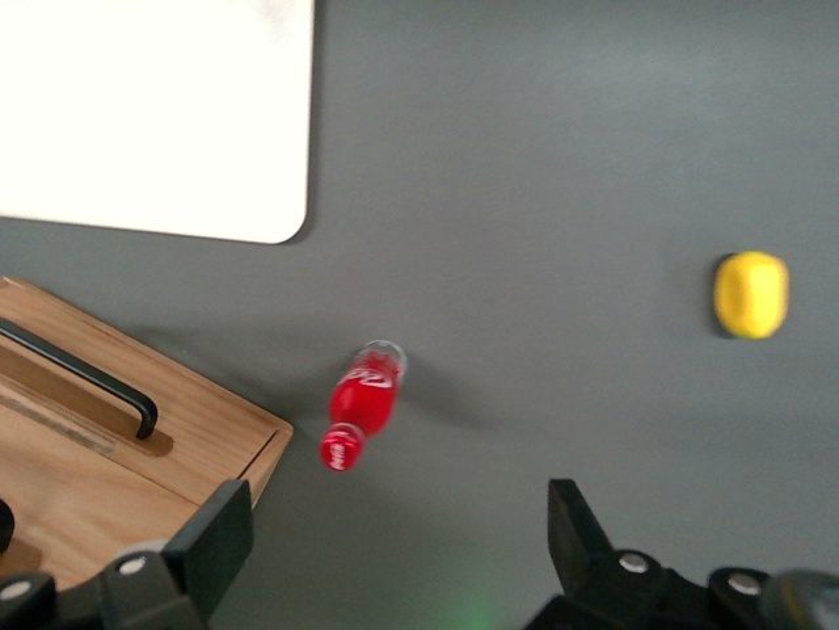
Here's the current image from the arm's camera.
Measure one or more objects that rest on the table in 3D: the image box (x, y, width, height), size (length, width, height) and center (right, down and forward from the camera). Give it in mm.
- red soda bottle: [320, 340, 86, 131]; [50, 42, 183]; [-44, 65, 440] mm
- yellow block: [713, 251, 76, 88]; [78, 50, 45]; [307, -22, 466] mm

